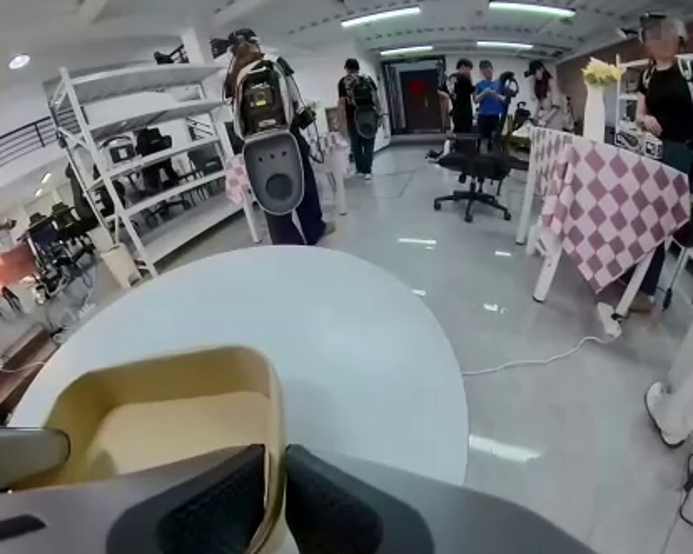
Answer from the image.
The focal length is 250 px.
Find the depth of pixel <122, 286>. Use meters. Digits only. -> 1.82
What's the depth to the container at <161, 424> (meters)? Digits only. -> 0.10
